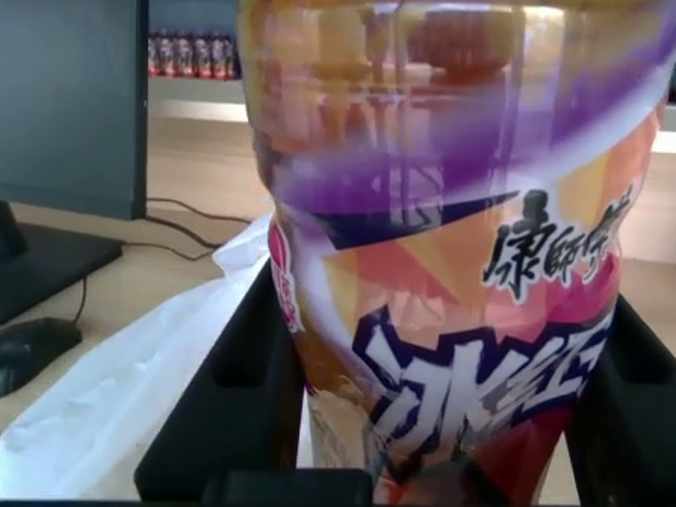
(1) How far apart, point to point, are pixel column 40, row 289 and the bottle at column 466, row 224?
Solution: 22.7 inches
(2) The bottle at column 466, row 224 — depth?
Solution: 2.5 inches
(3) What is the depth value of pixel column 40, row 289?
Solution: 21.3 inches
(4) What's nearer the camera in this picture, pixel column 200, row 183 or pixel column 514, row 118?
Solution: Pixel column 514, row 118
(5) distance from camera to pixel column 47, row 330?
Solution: 17.9 inches
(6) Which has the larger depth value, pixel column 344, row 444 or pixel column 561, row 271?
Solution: Pixel column 344, row 444
